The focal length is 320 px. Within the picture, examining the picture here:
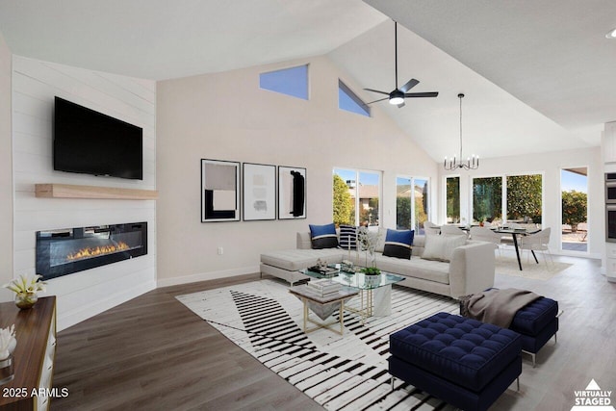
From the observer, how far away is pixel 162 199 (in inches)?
198

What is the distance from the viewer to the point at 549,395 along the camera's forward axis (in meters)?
2.20

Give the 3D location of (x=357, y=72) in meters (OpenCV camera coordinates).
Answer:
(1.13, -3.02, 7.36)

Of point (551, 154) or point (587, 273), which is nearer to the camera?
point (587, 273)

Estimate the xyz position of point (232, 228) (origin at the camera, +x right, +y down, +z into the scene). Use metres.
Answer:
(-1.34, 0.41, 5.76)

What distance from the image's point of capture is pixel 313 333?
10.6 feet

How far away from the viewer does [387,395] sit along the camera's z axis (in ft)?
7.23

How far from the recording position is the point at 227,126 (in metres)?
5.70

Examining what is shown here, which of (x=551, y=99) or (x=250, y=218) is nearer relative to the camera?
(x=551, y=99)

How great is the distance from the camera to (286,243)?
255 inches

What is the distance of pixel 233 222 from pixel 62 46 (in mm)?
3435

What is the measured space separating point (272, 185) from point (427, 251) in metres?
3.02

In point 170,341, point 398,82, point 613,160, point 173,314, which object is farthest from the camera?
point 398,82

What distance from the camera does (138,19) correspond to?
2.79m

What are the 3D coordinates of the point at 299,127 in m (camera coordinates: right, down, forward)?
(-0.17, -1.61, 6.68)

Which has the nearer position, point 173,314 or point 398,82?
point 173,314

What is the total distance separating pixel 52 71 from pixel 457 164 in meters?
9.40

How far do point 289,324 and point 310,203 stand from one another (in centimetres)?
367

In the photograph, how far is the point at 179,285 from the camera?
508cm

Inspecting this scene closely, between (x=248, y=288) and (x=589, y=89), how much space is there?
5128 millimetres

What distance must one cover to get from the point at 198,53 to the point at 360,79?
4627 mm

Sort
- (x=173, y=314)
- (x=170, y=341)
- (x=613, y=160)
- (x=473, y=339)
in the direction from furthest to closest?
(x=613, y=160) > (x=173, y=314) > (x=170, y=341) > (x=473, y=339)

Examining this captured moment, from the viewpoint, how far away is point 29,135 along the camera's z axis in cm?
309
